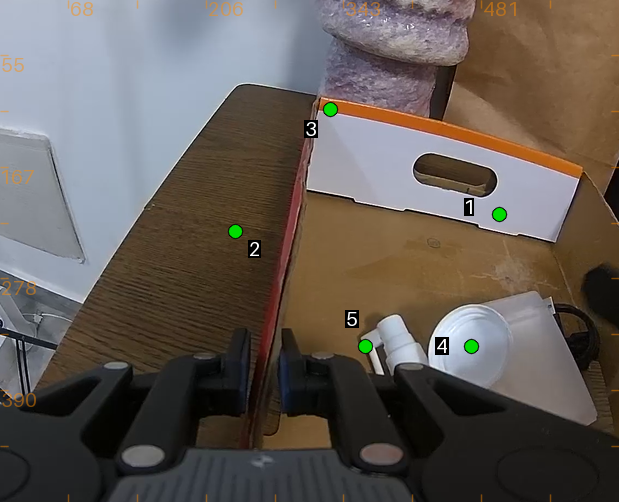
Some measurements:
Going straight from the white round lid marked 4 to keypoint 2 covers 16.3 cm.
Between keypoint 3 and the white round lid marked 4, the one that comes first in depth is the white round lid marked 4.
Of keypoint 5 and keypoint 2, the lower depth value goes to keypoint 5.
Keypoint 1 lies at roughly 29.7 cm from the camera.
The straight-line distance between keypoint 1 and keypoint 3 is 15.7 cm.
